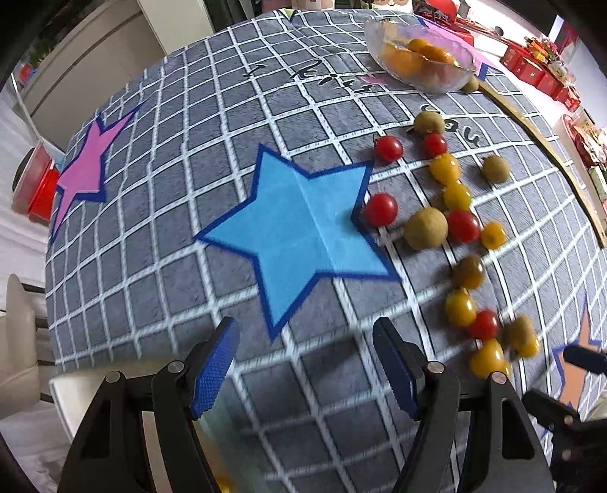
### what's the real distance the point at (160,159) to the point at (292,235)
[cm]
14.9 centimeters

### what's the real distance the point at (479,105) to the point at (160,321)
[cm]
37.1 centimeters

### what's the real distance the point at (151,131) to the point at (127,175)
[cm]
5.8 centimeters

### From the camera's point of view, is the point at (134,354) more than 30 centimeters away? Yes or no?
no

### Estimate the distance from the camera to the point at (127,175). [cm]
17.3 centimeters

